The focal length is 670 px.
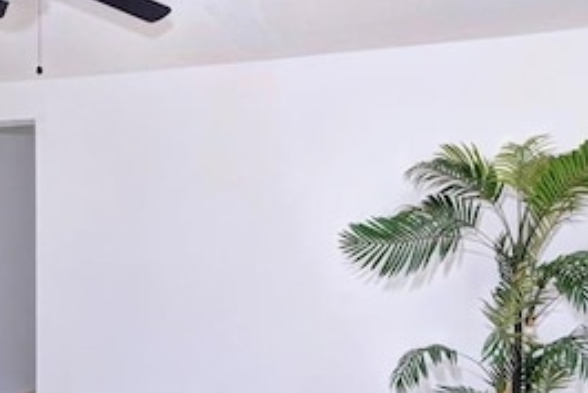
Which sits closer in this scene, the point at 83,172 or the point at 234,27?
the point at 234,27

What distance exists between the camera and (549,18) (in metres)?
3.58

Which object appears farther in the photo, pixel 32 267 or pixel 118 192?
pixel 32 267

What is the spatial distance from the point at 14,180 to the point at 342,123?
3.18 m

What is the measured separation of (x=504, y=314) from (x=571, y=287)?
0.29 m

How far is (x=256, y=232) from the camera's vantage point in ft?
13.1

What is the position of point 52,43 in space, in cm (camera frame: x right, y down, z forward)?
(-135, -83, 378)

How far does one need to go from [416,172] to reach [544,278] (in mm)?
1004

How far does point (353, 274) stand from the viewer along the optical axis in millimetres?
3809

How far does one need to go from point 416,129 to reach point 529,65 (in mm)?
647

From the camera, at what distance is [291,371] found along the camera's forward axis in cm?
383

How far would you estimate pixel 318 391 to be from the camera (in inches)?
149

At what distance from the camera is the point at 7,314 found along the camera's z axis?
5452mm

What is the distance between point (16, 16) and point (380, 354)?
2.59 meters

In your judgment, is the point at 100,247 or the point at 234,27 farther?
the point at 100,247

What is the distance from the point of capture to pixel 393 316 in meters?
3.73

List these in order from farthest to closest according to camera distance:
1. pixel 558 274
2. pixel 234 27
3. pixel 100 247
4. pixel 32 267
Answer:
pixel 32 267 > pixel 100 247 > pixel 234 27 > pixel 558 274

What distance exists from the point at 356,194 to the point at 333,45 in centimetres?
82

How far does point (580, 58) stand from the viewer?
12.2 ft

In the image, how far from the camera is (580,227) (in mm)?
3572

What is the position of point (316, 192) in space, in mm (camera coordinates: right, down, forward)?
(116, -8, 3948)

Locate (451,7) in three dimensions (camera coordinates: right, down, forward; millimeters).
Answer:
(727, -864, 3416)

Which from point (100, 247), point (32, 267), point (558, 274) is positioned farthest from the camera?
point (32, 267)
